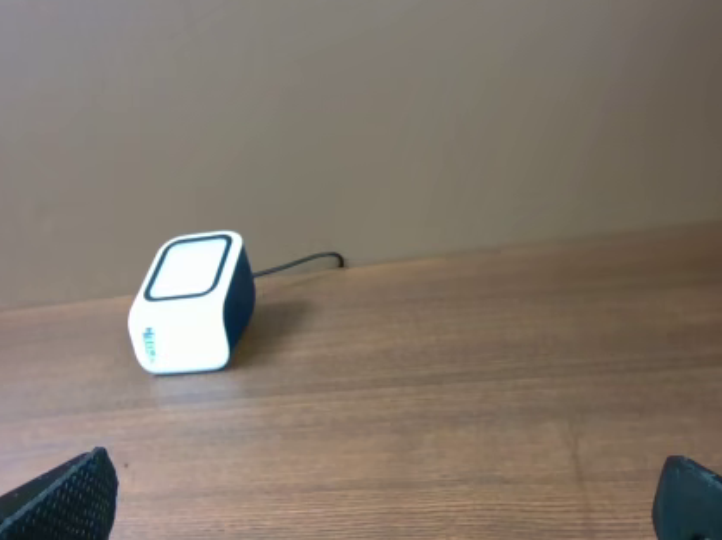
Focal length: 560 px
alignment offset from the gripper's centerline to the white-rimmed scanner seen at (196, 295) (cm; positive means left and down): [16.7, 14.7]
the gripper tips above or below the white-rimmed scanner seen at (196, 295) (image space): below
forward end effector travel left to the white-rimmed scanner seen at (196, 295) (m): 0.362
